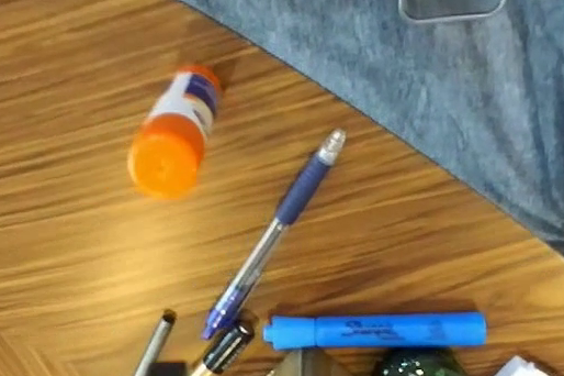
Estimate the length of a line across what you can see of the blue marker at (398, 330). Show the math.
Actual size ≈ 12.0 cm
Endpoints: (263, 333), (486, 329)
Size in pixels = √((486 - 263)² + (333 - 329)²) = 223 px
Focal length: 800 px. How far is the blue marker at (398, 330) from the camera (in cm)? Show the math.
Depth = focal length × actual size / size in pixels = 800 × 12.0 / 223 = 43.0 cm
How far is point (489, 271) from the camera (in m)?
0.427
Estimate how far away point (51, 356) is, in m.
0.473
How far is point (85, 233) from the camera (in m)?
0.430
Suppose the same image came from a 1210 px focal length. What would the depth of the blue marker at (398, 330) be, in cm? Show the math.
Depth = focal length × actual size / size in pixels = 1210 × 12.0 / 223 = 65.1 cm
